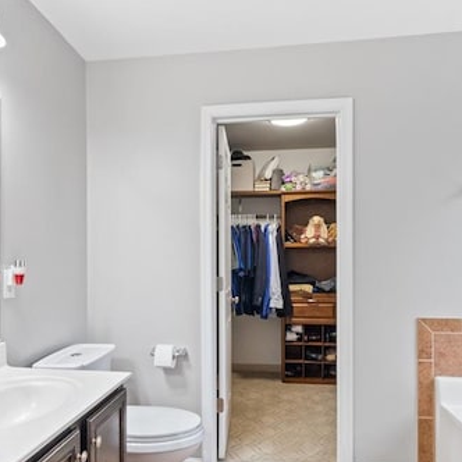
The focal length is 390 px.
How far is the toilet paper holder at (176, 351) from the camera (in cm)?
223.4
